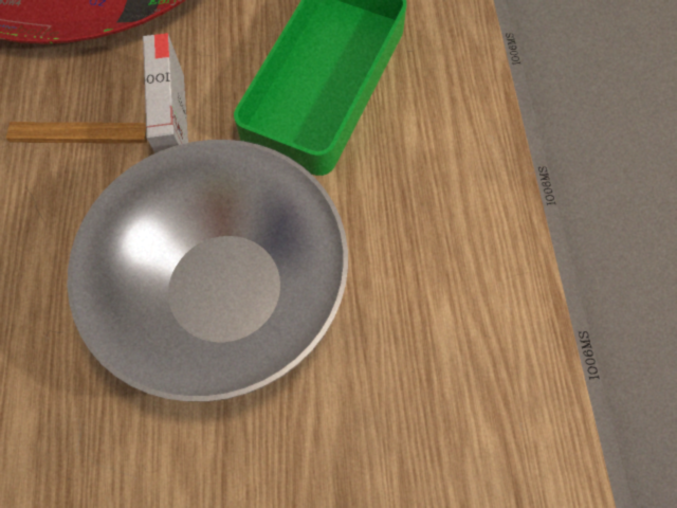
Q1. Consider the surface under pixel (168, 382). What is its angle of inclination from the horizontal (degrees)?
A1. approximately 57 deg

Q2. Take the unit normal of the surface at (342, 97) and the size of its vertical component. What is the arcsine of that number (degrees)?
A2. approximately 90 deg

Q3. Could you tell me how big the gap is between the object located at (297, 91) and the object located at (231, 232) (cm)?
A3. approximately 2 centimetres

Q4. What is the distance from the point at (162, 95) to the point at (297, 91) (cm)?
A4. approximately 9 centimetres

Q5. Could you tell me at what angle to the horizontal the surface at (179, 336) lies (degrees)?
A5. approximately 33 deg

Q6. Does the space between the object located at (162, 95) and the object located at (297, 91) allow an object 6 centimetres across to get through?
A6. no

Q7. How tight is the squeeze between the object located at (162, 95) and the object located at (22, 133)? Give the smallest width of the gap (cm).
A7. approximately 1 centimetre

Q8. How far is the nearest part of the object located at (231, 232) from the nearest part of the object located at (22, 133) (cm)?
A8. approximately 5 centimetres

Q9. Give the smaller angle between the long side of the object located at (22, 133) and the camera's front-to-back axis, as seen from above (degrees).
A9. approximately 89 deg

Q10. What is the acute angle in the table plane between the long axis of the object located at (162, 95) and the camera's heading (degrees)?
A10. approximately 8 deg

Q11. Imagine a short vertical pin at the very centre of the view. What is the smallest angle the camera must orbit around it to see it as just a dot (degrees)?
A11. approximately 22 deg

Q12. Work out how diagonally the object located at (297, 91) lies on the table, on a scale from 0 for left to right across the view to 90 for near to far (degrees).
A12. approximately 66 deg

